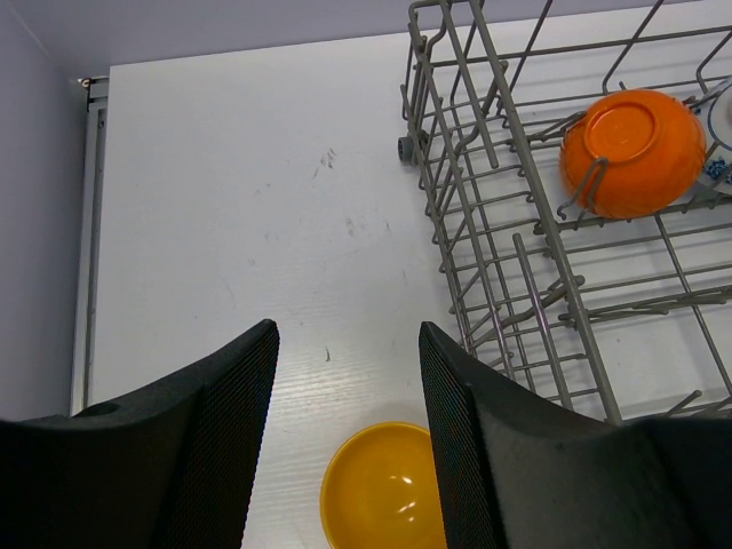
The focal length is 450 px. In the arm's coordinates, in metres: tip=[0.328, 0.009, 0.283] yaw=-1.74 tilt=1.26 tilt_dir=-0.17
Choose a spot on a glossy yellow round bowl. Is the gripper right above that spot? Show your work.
Glossy yellow round bowl: pixel (380, 498)
Spot straight below the gripper: (357, 407)
Error right in the picture ≈ 0.021 m
Error up in the picture ≈ -0.073 m
Picture right, in the arm's axes = (cos(yaw), sin(yaw)) = (cos(-1.74), sin(-1.74)) = (-0.168, -0.986)
Picture up, in the arm's axes = (-sin(yaw), cos(yaw)) = (0.986, -0.168)
Move = error right × picture right + error up × picture up = 0.021 × (-0.168, -0.986) + (-0.073) × (0.986, -0.168) = (-0.076, -0.008) m
New position = tip + move = (0.328, 0.009) + (-0.076, -0.008) = (0.252, 0.001) m
Length of the move = √((-0.076)² + (-0.008)²) = 0.076 m
Lined up (within 0.02 m)? 0.076 ≥ 0.02, so no
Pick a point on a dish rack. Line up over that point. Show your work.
Dish rack: pixel (573, 300)
Spot straight below the gripper: (357, 407)
Error right in the picture ≈ 0.098 m
Error up in the picture ≈ 0.026 m
Picture right, in the arm's axes = (cos(yaw), sin(yaw)) = (cos(-1.74), sin(-1.74)) = (-0.168, -0.986)
Picture up, in the arm's axes = (-sin(yaw), cos(yaw)) = (0.986, -0.168)
Move = error right × picture right + error up × picture up = 0.098 × (-0.168, -0.986) + 0.026 × (0.986, -0.168) = (0.009, -0.101) m
New position = tip + move = (0.328, 0.009) + (0.009, -0.101) = (0.337, -0.092) m
Length of the move = √(0.009² + (-0.101)²) = 0.101 m
Lined up to begin with (within 0.02 m)? 0.101 ≥ 0.02, so no
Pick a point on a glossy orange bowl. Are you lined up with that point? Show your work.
Glossy orange bowl: pixel (649, 137)
Spot straight below the gripper: (357, 407)
Error right in the picture ≈ 0.232 m
Error up in the picture ≈ 0.201 m
Picture right, in the arm's axes = (cos(yaw), sin(yaw)) = (cos(-1.74), sin(-1.74)) = (-0.168, -0.986)
Picture up, in the arm's axes = (-sin(yaw), cos(yaw)) = (0.986, -0.168)
Move = error right × picture right + error up × picture up = 0.232 × (-0.168, -0.986) + 0.201 × (0.986, -0.168) = (0.159, -0.263) m
New position = tip + move = (0.328, 0.009) + (0.159, -0.263) = (0.487, -0.254) m
Length of the move = √(0.159² + (-0.263)²) = 0.307 m
Lined up (within 0.02 m)? 0.307 ≥ 0.02, so no
